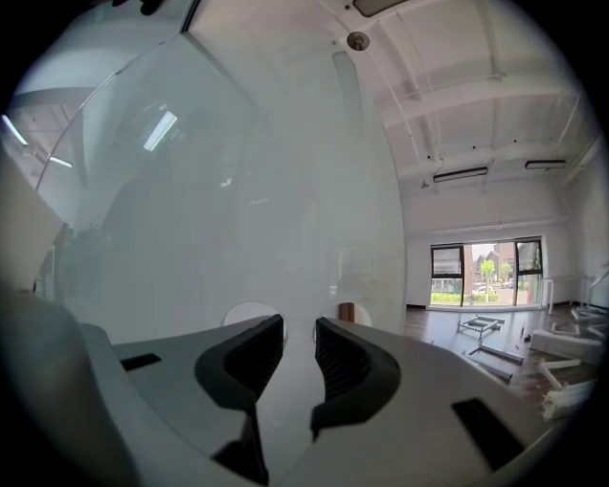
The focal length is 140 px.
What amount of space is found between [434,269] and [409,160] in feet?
9.222

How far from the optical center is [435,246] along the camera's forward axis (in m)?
2.997

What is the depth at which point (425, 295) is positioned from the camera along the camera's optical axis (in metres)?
3.018

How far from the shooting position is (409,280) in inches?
131.58

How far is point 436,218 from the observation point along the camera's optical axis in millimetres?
2814

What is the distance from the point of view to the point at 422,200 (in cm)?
300.4

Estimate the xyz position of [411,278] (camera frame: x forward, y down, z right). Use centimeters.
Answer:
(331.5, 95.1, 287.1)

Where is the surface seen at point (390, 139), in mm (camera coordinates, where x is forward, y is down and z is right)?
(2042, -1880, 1542)

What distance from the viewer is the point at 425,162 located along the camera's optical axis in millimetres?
2277

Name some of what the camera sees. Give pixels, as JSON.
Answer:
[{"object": "door", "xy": [228, 229]}]

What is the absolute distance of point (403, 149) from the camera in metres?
2.189

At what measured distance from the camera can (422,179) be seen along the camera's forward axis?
8.460ft
